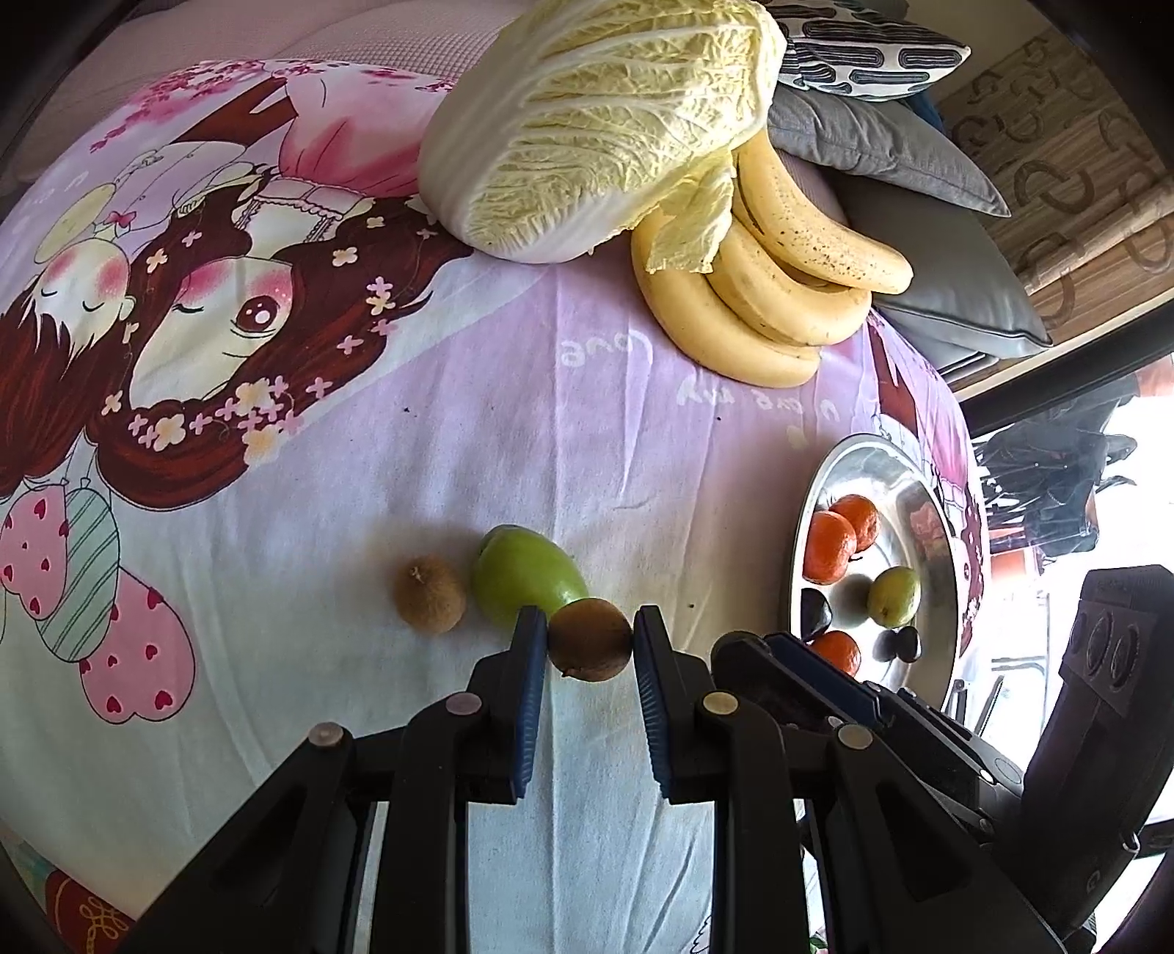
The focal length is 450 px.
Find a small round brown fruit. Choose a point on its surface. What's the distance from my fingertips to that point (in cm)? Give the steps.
Where the fingertips would meet: at (584, 621), depth ≈ 13.1 cm
Small round brown fruit: at (589, 641), depth ≈ 11.3 cm
Ahead = object depth - fingertip depth = 11.3 - 13.1 = -1.8 cm
Right of the fingertips ≈ 0.1 cm
Down from the fingertips ≈ 0.1 cm
Total distance = √(ahead² + right² + down²) = √((-1.8)² + 0.1² + 0.1²) = 1.8 cm
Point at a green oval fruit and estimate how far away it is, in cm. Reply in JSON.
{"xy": [527, 578], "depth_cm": 14.2}
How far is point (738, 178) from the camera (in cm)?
15.8
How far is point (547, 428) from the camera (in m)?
0.187
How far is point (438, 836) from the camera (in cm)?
4.8
